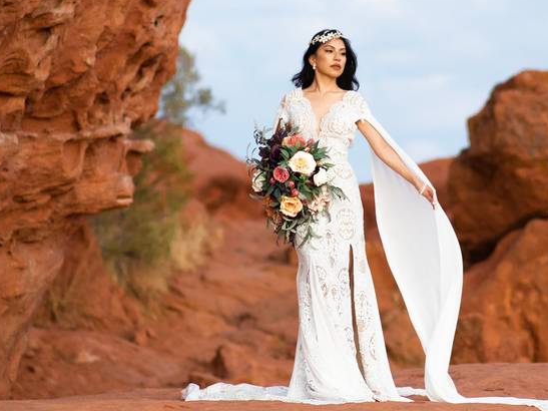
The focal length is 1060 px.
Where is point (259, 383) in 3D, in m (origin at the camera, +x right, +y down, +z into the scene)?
(-0.15, 1.99, 11.92)

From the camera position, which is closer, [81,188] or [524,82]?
[81,188]

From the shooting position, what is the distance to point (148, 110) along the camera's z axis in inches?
426

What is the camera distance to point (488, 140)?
1419cm

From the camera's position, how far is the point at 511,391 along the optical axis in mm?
8128

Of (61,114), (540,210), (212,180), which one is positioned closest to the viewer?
(61,114)

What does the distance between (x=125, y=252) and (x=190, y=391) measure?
8.92 meters

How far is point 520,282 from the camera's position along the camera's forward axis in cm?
1357

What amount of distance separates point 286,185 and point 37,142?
2484 millimetres

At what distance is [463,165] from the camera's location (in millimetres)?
14981

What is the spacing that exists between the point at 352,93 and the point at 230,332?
882 cm

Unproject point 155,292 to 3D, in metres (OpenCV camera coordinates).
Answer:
(-1.81, 1.33, 16.43)

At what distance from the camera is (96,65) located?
9.33m

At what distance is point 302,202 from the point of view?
7480 millimetres

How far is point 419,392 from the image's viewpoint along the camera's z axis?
803 cm

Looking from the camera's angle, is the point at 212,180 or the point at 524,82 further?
the point at 212,180

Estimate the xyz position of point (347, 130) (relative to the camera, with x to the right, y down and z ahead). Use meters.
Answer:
(0.54, -0.55, 7.72)

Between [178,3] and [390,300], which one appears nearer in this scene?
[178,3]

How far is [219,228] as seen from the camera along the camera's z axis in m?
21.3

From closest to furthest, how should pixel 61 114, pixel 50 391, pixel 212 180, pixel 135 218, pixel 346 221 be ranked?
pixel 346 221
pixel 61 114
pixel 50 391
pixel 135 218
pixel 212 180

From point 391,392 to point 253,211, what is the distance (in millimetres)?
20121

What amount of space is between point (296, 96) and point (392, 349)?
811 cm

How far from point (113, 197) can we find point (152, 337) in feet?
18.4
